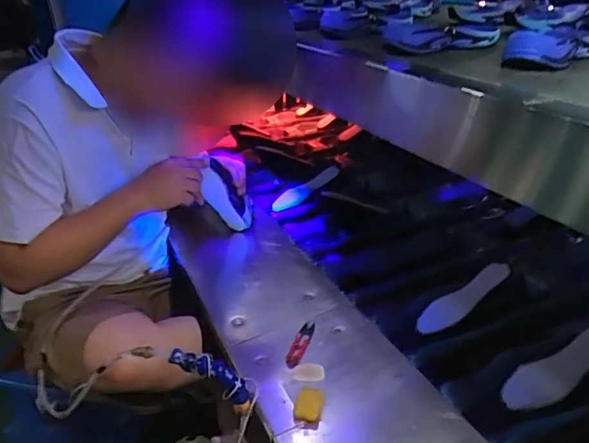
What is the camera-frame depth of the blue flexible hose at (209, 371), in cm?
67.6
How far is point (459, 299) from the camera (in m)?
0.90
